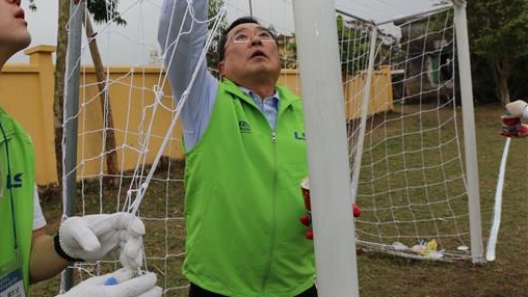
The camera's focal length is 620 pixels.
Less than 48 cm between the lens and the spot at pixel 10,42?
No
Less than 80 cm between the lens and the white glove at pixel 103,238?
No
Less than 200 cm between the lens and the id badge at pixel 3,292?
Yes
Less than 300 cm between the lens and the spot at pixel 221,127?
Yes
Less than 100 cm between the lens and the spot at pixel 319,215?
Yes
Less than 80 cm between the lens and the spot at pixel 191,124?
No
